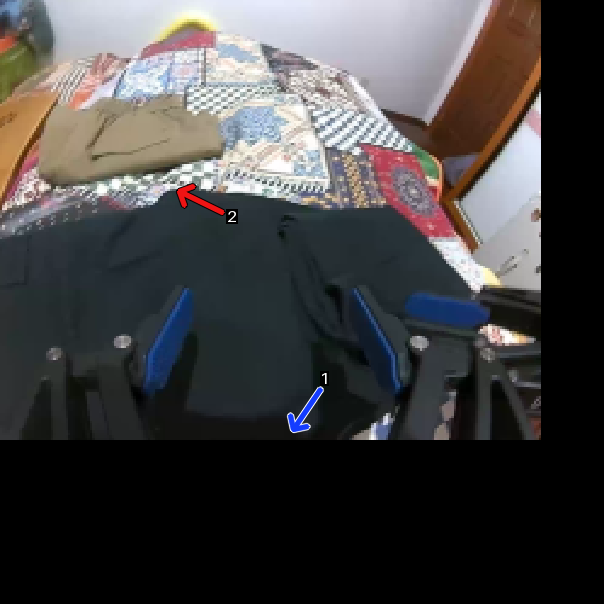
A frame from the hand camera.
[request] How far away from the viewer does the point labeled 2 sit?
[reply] 9.6 inches
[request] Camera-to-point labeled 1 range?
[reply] 5.1 inches
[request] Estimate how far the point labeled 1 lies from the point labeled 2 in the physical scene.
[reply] 8.9 inches
